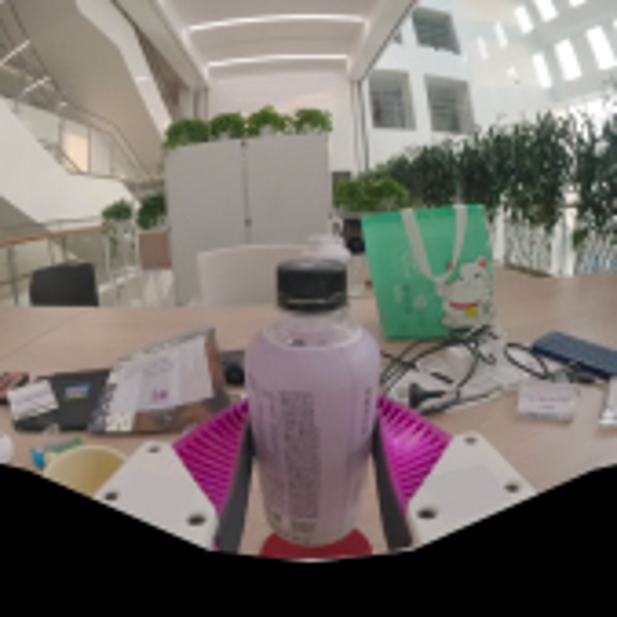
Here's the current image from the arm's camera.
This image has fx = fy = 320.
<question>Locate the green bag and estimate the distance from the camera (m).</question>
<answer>425,261, 0.6 m</answer>
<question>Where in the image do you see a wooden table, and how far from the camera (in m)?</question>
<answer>122,334, 0.7 m</answer>
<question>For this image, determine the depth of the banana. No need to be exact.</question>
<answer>The camera can't see the banana from here.</answer>
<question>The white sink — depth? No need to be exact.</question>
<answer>No white sink in view, so I can't say.</answer>
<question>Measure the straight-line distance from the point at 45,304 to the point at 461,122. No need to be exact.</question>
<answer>7.4 m.</answer>
